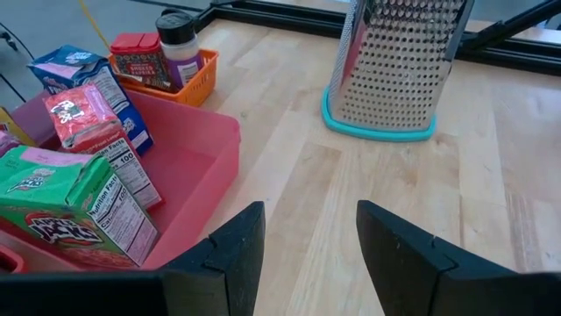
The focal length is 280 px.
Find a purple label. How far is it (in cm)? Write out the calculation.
Position in the image: (184, 68)
Edges: (170, 74), (201, 68)
Span in the image = √((201 - 170)² + (74 - 68)²) = 32 px
True span ≈ 4.2 cm
Distance = focal length · true span / span in the image = 280 · 4.2 / 32 = 36.8 cm
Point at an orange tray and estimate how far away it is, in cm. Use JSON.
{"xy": [191, 96], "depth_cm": 38.1}
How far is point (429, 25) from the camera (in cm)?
28.0
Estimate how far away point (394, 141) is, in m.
0.367
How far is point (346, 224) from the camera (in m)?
0.293
